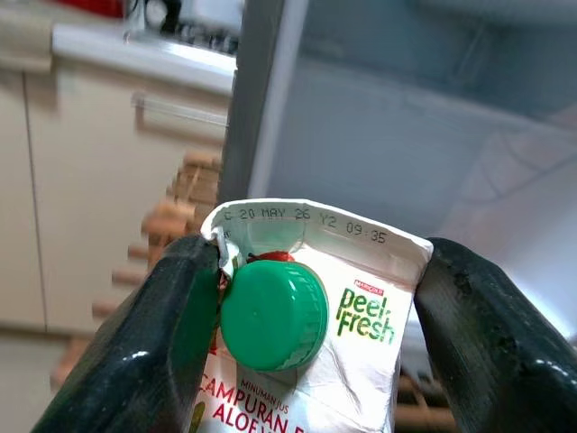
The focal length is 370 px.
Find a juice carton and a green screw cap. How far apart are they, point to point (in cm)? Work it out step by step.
Juice carton: pixel (316, 317), depth ≈ 8.5 cm
Green screw cap: pixel (272, 315), depth ≈ 8.3 cm
Difference across the image ≈ 1.0 cm
Depth difference = 8.5 − 8.3 = 0.2 cm
Straight-line distance = √(difference across the image² + depth difference²) = √(1.0² + 0.2²) = 1.0 cm
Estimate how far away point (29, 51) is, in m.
0.587
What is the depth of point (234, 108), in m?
0.232
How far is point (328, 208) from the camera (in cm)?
9.8
